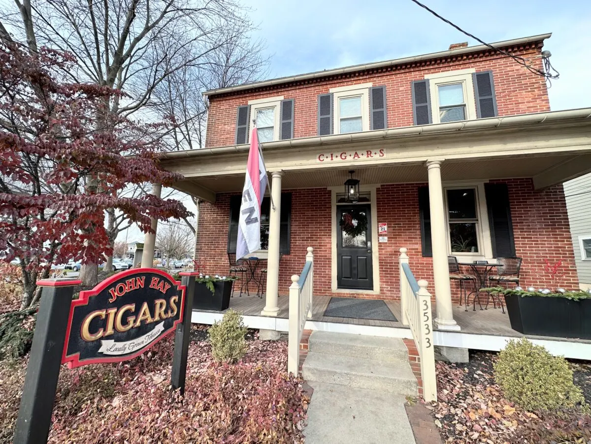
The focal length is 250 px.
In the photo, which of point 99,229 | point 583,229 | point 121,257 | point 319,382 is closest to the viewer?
point 319,382

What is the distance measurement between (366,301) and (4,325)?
19.5ft

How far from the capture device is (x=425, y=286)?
281 cm

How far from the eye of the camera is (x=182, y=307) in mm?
2400

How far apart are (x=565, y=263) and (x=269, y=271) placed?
5.76m

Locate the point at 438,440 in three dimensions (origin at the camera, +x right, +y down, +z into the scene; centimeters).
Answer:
(121, 185, 208)

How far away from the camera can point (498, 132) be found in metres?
3.72

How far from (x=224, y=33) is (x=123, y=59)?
3.60 m

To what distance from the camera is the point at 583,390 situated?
9.18 ft

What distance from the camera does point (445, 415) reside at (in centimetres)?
240

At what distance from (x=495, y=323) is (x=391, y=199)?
2991 mm

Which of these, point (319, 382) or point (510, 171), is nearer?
point (319, 382)

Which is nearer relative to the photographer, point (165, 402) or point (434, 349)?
point (165, 402)

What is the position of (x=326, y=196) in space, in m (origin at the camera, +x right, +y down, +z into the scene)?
(0.78, -0.65, 6.14)

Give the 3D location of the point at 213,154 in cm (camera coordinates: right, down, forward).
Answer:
(-159, -130, 474)

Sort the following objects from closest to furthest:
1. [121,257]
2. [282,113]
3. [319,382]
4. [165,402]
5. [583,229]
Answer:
[165,402], [319,382], [282,113], [583,229], [121,257]

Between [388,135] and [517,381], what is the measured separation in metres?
3.40

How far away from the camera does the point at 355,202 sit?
582 centimetres

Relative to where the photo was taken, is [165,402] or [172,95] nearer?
[165,402]

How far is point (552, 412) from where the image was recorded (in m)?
2.19

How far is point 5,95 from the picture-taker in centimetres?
383

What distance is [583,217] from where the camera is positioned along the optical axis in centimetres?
1040

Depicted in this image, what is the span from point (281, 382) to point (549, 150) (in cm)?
484
